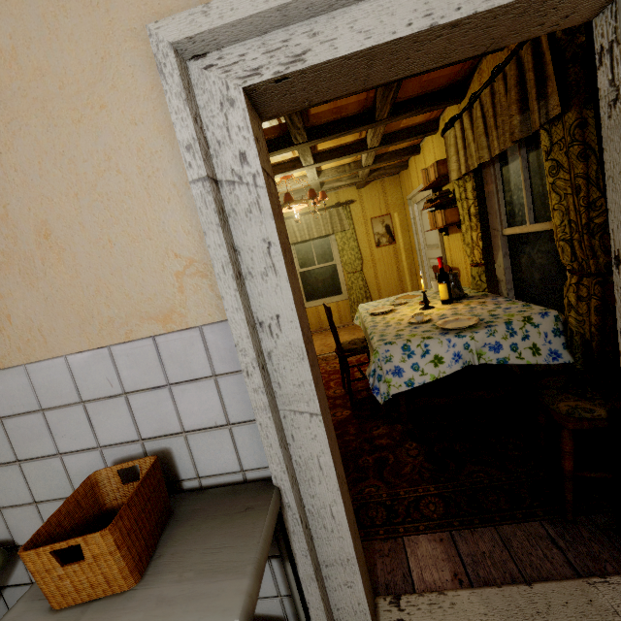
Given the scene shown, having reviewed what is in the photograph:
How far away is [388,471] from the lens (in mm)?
2234

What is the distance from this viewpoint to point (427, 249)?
5.68 metres

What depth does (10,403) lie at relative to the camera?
46.1 inches

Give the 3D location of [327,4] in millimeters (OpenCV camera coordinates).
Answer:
(45, -816, 828)

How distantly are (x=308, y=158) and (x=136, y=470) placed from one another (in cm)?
368

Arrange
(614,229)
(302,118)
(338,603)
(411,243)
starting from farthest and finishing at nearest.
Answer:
(411,243) → (302,118) → (338,603) → (614,229)

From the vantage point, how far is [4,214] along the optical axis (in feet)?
3.41

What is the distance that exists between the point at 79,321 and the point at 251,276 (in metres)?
0.64

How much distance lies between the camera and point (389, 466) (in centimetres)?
228

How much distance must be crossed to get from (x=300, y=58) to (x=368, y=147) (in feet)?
11.3

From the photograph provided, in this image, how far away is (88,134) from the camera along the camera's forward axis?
3.18ft

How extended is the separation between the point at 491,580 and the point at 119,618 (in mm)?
1534

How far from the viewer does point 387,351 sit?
2.28 meters

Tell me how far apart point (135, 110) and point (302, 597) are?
1782 mm

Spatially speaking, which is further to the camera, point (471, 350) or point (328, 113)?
point (328, 113)

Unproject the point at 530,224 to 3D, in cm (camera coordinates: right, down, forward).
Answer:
(179, -70, 253)

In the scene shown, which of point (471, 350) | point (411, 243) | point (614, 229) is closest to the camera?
point (614, 229)

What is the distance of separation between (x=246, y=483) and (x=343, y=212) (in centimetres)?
603

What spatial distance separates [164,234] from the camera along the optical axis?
100 centimetres

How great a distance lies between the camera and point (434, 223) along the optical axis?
13.4ft

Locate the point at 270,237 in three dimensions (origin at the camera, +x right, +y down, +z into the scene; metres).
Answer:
(-0.13, -0.23, 0.97)

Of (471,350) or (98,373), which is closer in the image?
(98,373)
